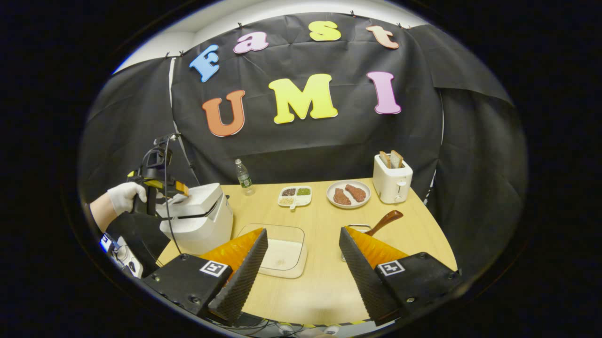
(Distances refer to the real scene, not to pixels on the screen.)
Prompt: how far apart the spot at x=357, y=161 and the spot at x=311, y=58
Round it.
Response: 76 centimeters

Prompt: how far apart the spot at x=275, y=159 and the spot at x=310, y=64
Round it.
Response: 69 centimeters

Prompt: how far apart the spot at x=214, y=174 and the spot at x=185, y=243
Round it.
Response: 73 centimeters

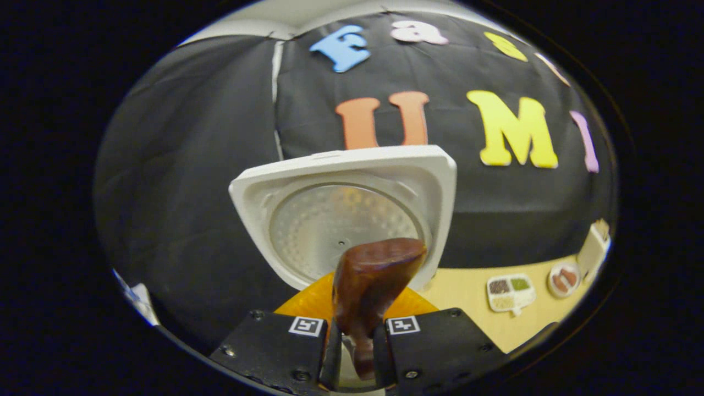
Prompt: how far apart the spot at x=430, y=77 and the spot at x=477, y=251
Round it.
Response: 72 centimeters

Prompt: how far apart the spot at x=212, y=213 and the spot at x=452, y=94
Round it.
Response: 100 centimeters

Prompt: how far apart the spot at x=503, y=218 and the spot at x=381, y=104
Round it.
Response: 61 centimeters

